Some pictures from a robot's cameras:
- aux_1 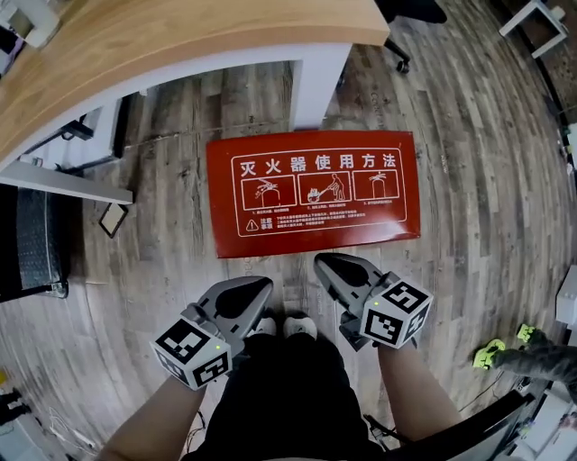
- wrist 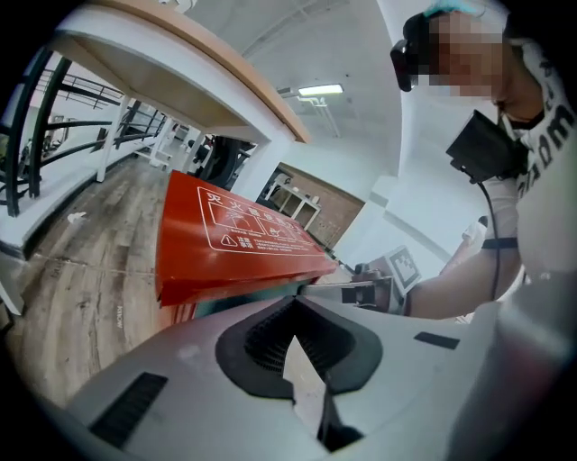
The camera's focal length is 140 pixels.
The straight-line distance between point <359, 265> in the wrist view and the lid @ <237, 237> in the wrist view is 20.9 cm.
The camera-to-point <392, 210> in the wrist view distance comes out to 237.2 cm.
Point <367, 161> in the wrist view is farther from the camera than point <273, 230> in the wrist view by 262.5 cm.
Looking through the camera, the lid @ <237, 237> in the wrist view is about 15.5 cm away.
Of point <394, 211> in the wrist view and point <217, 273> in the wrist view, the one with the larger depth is point <394, 211> in the wrist view.
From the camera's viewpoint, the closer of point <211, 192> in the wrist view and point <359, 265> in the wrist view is point <211, 192> in the wrist view.
